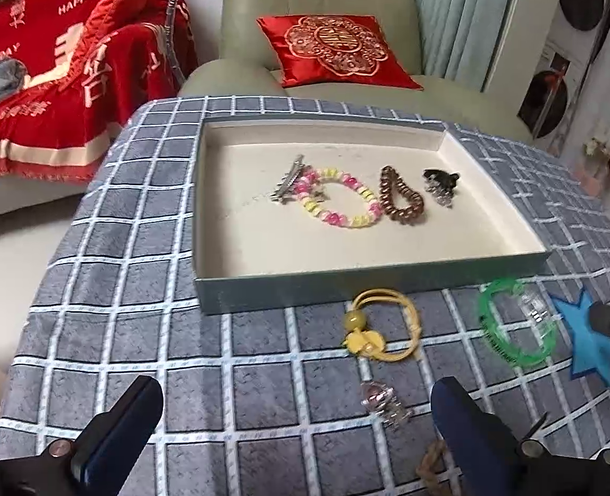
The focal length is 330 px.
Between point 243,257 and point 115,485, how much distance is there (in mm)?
173

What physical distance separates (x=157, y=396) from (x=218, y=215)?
173 millimetres

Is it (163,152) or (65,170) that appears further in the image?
(65,170)

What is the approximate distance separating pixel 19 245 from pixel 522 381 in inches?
54.71

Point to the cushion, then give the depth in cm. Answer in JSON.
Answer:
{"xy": [336, 51], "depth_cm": 81.8}

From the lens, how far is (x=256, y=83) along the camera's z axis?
67.3 centimetres

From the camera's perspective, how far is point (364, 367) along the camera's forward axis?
179 mm

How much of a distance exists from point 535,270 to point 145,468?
331 mm

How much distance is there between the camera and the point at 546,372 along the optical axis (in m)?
0.185

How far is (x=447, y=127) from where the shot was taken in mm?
456

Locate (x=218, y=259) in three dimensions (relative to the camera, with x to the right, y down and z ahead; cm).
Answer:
(-5.9, 0.7, 21.8)

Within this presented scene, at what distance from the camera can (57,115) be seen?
655 mm

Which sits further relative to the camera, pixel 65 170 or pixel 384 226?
pixel 65 170

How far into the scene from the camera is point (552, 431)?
0.498ft

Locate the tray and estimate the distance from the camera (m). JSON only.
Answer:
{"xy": [346, 289], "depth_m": 0.197}

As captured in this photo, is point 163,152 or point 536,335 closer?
point 536,335

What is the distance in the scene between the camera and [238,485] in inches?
4.91

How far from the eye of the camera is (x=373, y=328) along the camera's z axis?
19.7 centimetres

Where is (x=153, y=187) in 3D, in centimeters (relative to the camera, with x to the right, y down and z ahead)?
(-13.7, -5.8, 27.2)
